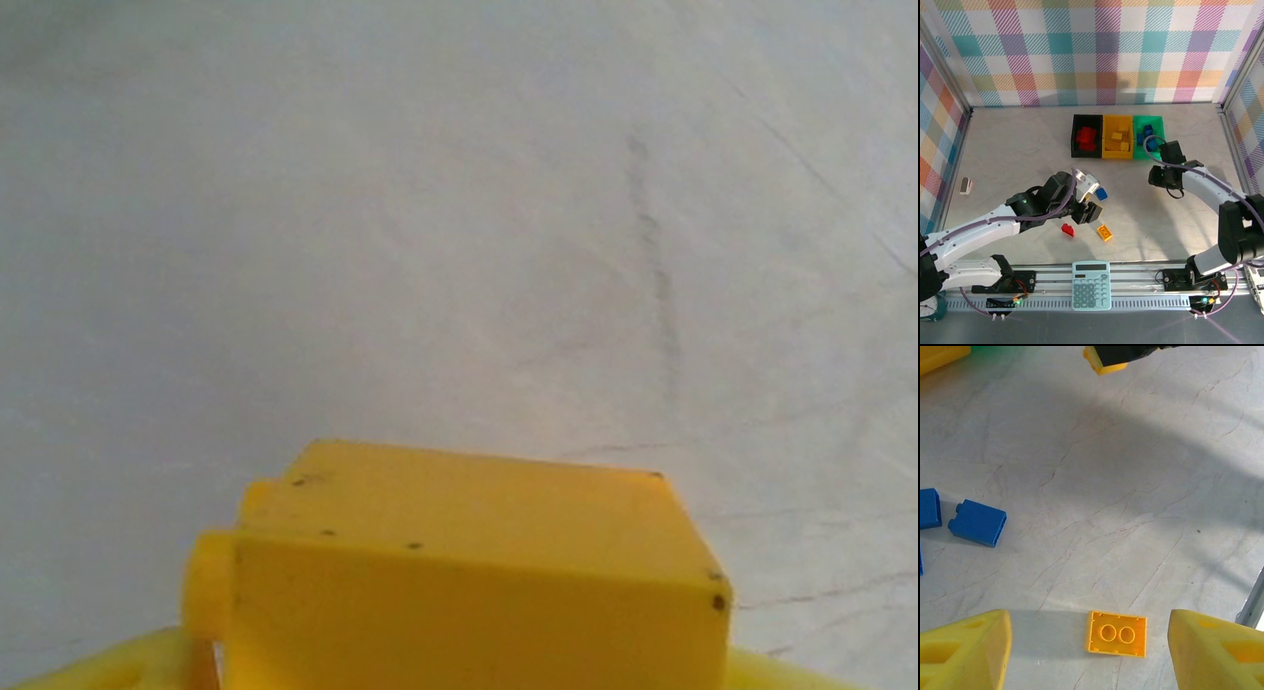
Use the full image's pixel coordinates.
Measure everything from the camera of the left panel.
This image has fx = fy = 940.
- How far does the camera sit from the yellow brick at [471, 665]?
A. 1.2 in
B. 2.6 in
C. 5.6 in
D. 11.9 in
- B
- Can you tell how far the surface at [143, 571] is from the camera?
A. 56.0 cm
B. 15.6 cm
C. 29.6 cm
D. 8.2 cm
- B
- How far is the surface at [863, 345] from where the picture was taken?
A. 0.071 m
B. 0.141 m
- B
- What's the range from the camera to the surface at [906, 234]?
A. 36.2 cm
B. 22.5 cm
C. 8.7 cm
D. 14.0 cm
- D
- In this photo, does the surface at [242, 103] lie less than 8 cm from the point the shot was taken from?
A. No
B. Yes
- A
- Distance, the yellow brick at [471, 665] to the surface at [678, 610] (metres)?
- 0.015 m
